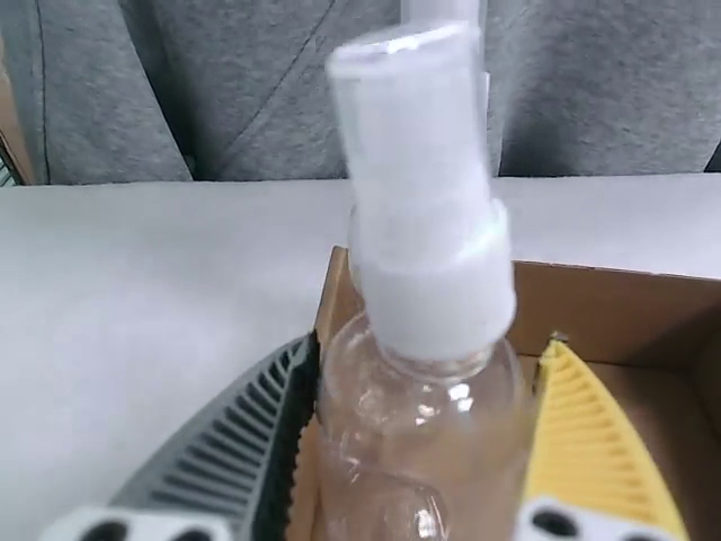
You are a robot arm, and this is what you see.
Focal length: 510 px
[request] Work out whether the surface at column 78, row 21 or the surface at column 677, row 358 is the more distant one. Tell me briefly.
[reply] the surface at column 78, row 21
[request] Length of the straight line joining the surface at column 287, row 144 and the surface at column 708, row 122? Answer in millimeters. No need to be exact. Tell me briefly.
[reply] Roughly 227 millimeters in a straight line.
[request] What's the range from the camera to the surface at column 42, row 384? Answer in millimeters. No need to be exact. Tell me briefly.
[reply] Depth: 191 millimeters.
[request] does the camera sit more than 500 millimeters from the surface at column 708, row 122
[reply] No
[request] Distance between the surface at column 27, row 329 and the surface at column 42, row 384 please
Answer in millimeters. No need to be exact. Tell me briefly.
[reply] Somewhere around 33 millimeters.
